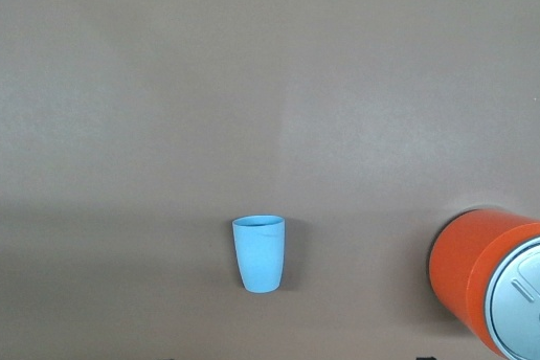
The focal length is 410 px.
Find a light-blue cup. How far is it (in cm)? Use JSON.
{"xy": [256, 233], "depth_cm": 58.0}
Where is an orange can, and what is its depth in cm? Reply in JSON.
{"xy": [538, 291], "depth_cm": 46.0}
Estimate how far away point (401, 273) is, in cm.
65.9
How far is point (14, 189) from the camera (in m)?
0.63
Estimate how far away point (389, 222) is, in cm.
64.8
